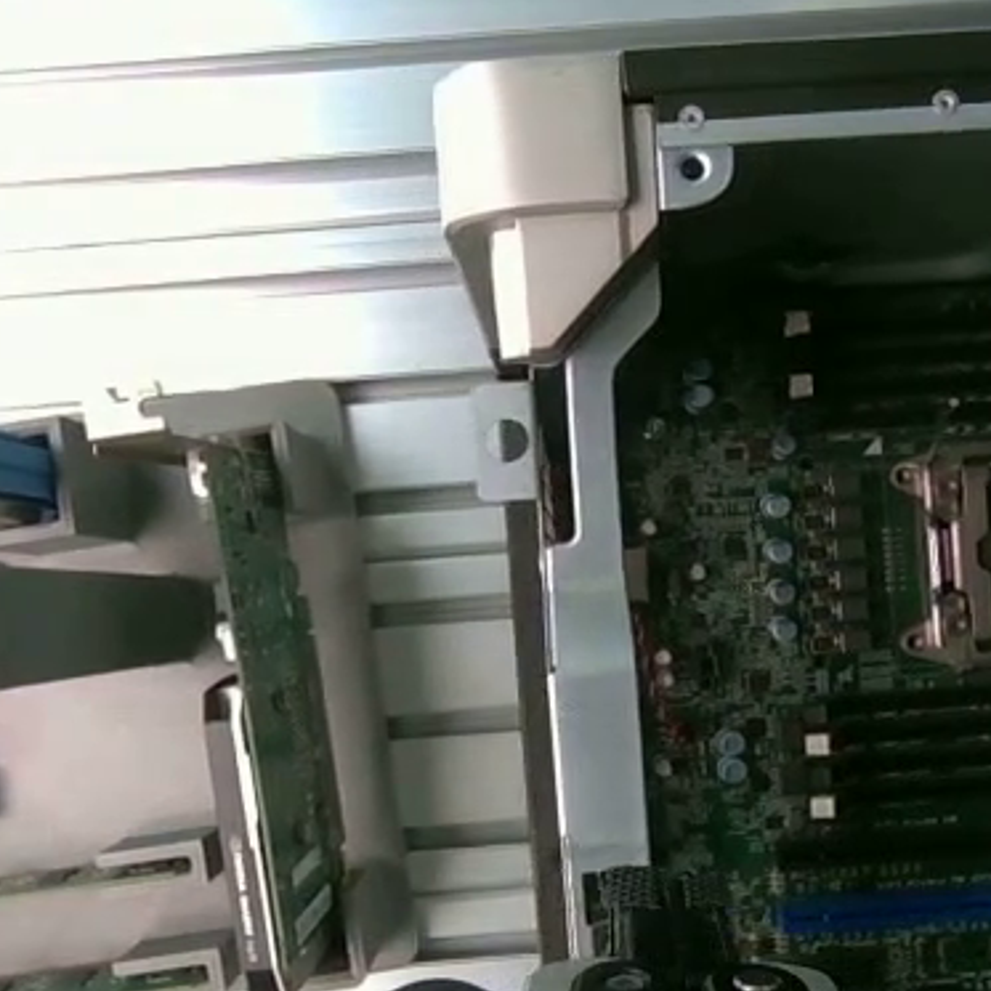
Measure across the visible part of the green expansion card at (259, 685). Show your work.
Actual size ≈ 15.5 cm
Opposite edges: (222, 442), (305, 975)
Size in pixels = √((305 − 222)² + (975 − 442)²) = 539 px
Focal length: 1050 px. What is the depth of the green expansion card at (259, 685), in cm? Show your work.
Depth = focal length × actual size / size in pixels = 1050 × 15.5 / 539 = 30.2 cm
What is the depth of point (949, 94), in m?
0.203
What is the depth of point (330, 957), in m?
0.323
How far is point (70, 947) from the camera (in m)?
0.358
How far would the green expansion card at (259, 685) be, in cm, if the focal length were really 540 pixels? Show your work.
Depth = focal length × actual size / size in pixels = 540 × 15.5 / 539 = 15.5 cm
